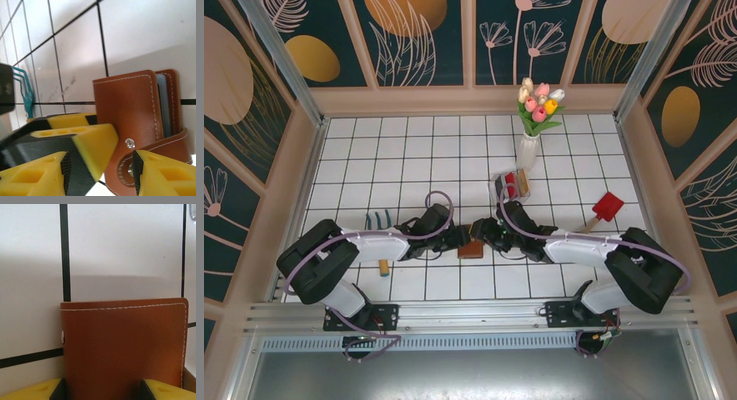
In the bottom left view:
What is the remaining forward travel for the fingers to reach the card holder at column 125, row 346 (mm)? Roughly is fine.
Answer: 6 mm.
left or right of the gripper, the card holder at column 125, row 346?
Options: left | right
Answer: right
